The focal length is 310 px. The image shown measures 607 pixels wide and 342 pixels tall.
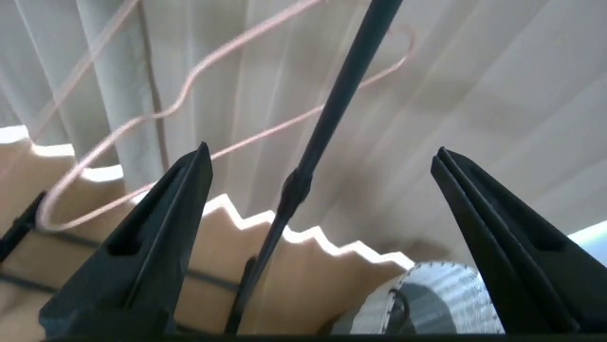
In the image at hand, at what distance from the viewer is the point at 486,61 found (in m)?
0.557

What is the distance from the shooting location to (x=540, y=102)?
59.9cm

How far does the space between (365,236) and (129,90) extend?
920 mm

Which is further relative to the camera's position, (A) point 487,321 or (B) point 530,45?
(A) point 487,321

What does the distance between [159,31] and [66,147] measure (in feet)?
2.501

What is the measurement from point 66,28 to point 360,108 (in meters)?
0.700

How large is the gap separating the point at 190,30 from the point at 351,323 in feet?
2.600

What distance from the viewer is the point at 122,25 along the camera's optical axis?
648 millimetres

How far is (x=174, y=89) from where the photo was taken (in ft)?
2.588

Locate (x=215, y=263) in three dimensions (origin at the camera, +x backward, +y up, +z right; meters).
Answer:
(-1.089, -0.327, -0.314)

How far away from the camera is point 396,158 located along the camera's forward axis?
0.807 metres

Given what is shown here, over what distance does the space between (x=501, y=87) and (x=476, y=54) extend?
0.096 meters

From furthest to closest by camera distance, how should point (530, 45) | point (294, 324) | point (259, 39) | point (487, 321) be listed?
point (294, 324)
point (487, 321)
point (259, 39)
point (530, 45)

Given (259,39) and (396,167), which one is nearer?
(259,39)

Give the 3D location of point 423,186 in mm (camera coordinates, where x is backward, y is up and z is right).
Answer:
(-879, -43, 342)

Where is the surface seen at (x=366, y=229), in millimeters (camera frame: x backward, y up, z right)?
(-1145, -214, 234)

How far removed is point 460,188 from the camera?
0.514 feet

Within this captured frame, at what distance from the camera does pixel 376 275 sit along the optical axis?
123.0 cm

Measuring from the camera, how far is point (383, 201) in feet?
3.213

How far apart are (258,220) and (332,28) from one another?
0.825 m

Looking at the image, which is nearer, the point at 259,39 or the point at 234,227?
the point at 259,39

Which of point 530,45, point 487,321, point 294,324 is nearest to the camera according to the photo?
point 530,45

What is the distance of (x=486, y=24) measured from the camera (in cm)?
50.5
